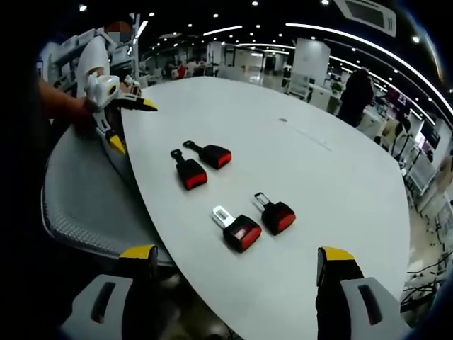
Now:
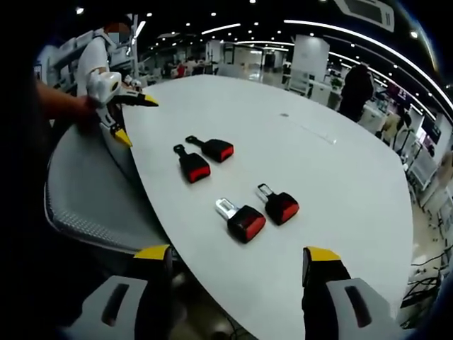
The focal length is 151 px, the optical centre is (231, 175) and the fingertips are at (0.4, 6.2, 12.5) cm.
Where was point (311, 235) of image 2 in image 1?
[307, 244]
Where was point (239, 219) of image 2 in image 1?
[235, 229]
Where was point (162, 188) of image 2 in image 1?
[159, 195]
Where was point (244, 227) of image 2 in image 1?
[240, 237]
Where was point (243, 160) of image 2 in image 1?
[240, 166]
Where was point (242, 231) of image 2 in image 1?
[237, 241]
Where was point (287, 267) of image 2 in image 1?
[282, 276]
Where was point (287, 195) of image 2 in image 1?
[284, 205]
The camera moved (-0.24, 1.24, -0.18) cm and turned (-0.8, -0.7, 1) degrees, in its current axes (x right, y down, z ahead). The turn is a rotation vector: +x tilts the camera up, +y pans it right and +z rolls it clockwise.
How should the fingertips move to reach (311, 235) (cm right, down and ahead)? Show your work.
In image 1: (307, 244)
Lens distortion: too large to triangulate
Depth ~ 23.4 cm
Right of the camera ~ 14.8 cm
Down from the camera ~ 11.0 cm
From the fingertips = (right, down, depth) - fingertips = (14.8, 11.0, 23.4) - (0.4, 6.2, 12.5) = (14.4, 4.8, 10.9) cm
Would the fingertips close on that exact spot? no
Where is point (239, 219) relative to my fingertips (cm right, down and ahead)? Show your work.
In image 1: (235, 229)
Lens distortion: small
Without the rotation = (235, 229) rotated by (0.8, 0.7, -1) degrees = (238, 227)
Shift in y = 227 - 219 = 8 px, too small to triangulate
Depth ~ 22.9 cm
Right of the camera ~ 1.3 cm
Down from the camera ~ 6.9 cm
From the fingertips = (right, down, depth) - fingertips = (1.3, 6.9, 22.9) - (0.4, 6.2, 12.5) = (0.9, 0.7, 10.4) cm
Would the fingertips close on that exact spot? no
